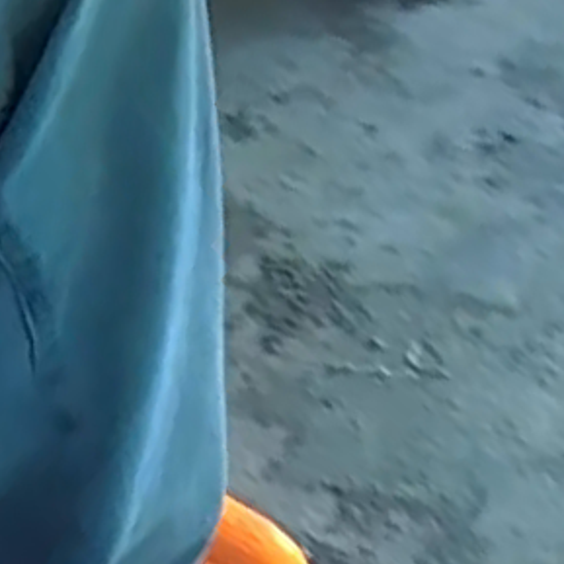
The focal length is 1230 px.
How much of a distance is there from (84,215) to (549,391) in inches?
20.67

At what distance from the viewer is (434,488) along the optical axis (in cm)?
85.5

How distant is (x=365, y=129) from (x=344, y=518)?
473 millimetres

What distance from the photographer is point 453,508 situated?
84.2 cm

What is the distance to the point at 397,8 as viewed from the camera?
1.312 metres

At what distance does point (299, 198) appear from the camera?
1.124 meters

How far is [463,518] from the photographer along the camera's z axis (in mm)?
835

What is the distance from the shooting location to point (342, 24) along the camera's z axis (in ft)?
4.335

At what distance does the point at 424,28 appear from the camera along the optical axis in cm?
130.5

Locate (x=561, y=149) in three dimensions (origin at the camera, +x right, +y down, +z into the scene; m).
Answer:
(0.261, -0.124, 1.141)

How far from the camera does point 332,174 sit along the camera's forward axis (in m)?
1.133

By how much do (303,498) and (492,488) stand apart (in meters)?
0.131

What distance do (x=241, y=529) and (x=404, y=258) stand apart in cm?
35.0

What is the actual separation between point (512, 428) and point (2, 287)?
1.688 ft

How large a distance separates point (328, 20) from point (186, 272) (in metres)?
0.848

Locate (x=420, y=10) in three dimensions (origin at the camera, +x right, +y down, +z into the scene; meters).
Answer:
(0.148, -0.290, 1.300)

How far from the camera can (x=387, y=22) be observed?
132.4 centimetres

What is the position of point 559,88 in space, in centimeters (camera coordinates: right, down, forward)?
(27.4, -19.1, 120.4)
